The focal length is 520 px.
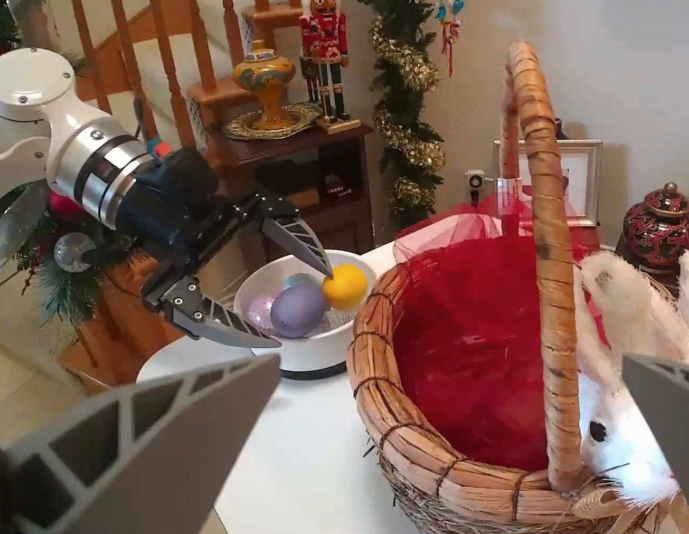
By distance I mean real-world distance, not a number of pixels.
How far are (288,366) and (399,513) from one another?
161mm

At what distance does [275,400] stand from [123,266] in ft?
2.862

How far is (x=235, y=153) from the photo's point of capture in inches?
49.91

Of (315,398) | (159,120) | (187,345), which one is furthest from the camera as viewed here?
(159,120)

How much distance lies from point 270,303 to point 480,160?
4.351 feet

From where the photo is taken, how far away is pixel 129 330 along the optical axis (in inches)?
55.25

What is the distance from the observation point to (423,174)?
58.35 inches

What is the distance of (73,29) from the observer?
1.197m

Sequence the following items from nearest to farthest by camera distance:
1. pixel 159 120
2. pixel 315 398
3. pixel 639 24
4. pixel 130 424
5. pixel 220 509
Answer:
pixel 130 424 < pixel 220 509 < pixel 315 398 < pixel 639 24 < pixel 159 120

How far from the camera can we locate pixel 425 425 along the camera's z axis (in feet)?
0.884

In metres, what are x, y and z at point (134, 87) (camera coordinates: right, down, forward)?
(-0.549, -0.453, 1.342)

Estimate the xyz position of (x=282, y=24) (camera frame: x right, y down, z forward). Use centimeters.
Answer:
(-18.0, -64.4, 135.2)

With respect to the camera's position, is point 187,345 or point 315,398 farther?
point 187,345

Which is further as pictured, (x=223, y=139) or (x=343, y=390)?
(x=223, y=139)

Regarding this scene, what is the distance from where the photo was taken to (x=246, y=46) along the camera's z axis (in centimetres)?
143.0

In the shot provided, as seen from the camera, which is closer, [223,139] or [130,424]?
[130,424]

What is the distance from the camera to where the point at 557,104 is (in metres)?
1.456

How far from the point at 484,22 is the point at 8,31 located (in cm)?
118.6

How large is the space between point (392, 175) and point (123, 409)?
143.5 cm

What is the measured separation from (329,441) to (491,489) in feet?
0.669

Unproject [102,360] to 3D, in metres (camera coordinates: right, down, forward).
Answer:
(-0.631, 0.243, 1.407)

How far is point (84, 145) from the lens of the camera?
1.410 ft

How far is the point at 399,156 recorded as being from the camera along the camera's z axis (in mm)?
1452
